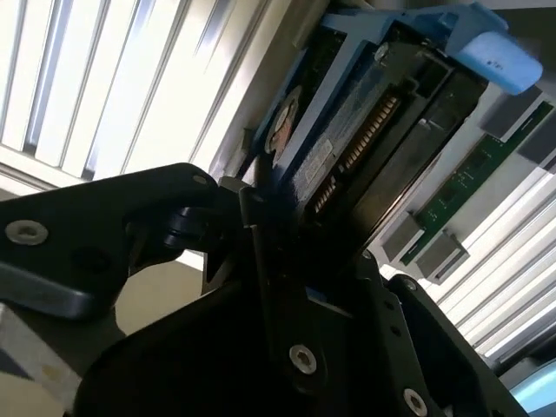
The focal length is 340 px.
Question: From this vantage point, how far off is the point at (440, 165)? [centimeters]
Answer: 24.4cm

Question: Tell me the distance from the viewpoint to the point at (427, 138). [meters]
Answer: 0.088m

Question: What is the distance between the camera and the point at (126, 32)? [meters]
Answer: 0.203m

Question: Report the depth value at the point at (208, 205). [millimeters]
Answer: 104mm

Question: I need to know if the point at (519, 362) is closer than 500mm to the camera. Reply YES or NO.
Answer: YES

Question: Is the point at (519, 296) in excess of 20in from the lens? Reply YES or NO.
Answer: NO

